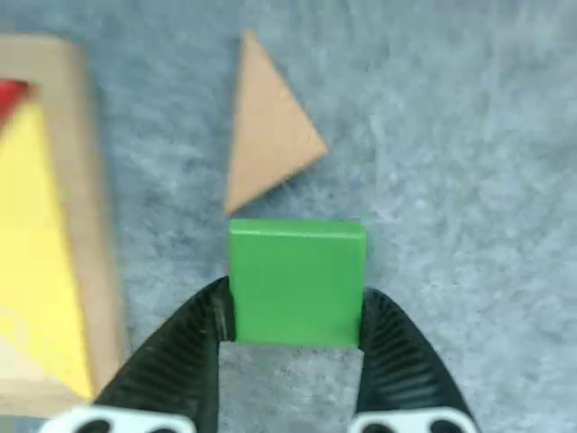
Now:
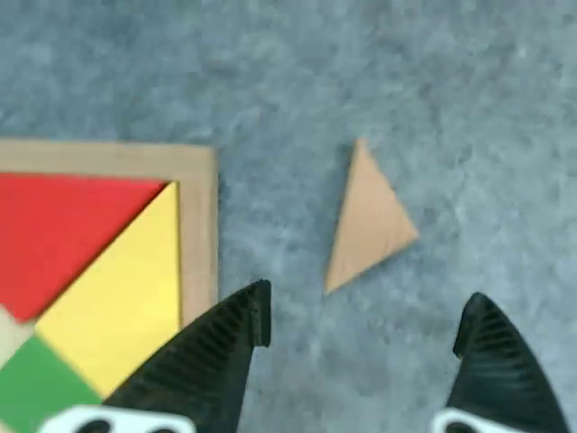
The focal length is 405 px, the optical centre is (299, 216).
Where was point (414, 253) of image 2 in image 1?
[326, 171]
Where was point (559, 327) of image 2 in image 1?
[479, 254]
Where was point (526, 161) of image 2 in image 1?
[454, 63]
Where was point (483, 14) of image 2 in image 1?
out of view
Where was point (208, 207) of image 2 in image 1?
[75, 115]
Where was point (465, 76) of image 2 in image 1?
out of view
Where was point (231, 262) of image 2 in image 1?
[118, 182]
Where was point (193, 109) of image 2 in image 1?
out of view
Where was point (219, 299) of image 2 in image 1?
[110, 223]
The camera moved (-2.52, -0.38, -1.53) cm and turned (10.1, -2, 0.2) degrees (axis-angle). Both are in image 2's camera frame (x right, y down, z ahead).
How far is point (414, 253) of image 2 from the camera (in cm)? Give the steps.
Match in image 1: (326, 171)
Lens distortion: small
Without the rotation = (326, 171) rotated by (-10.1, 2, -0.2) degrees = (340, 242)
Shift in x = 340 - 414 = -74 px
Pixels from centre = 340 - 299 = 41 px
Depth = (focal length × move right - pixels from centre × move ahead) / shift = (405 × (-2.52) - 41 × (-1.53)) / (-74) = (-1020.6 - (-62.73)) / (-74) = -957.87 / (-74) = 12.9 cm
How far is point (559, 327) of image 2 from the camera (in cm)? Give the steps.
Match in image 1: (479, 254)
Lens distortion: small
Without the rotation = (479, 254) rotated by (-10.1, 2, -0.2) degrees = (503, 329)
Shift in x = 503 - 559 = -56 px
Pixels from centre = 503 - 299 = 204 px
Depth = (focal length × move right - pixels from centre × move ahead) / shift = (405 × (-2.52) - 204 × (-1.53)) / (-56) = (-1020.6 - (-312.12)) / (-56) = -708.48 / (-56) = 12.7 cm
